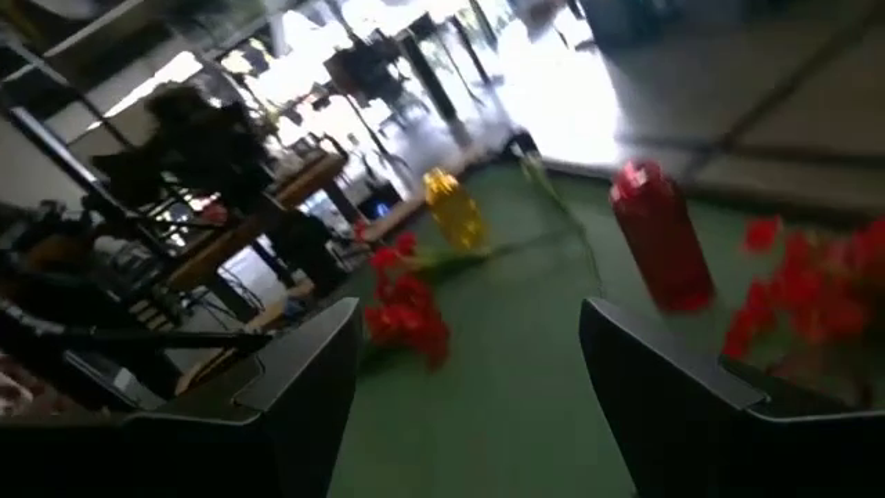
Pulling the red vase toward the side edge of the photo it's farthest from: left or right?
Left
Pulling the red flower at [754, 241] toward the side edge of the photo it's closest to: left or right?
Right
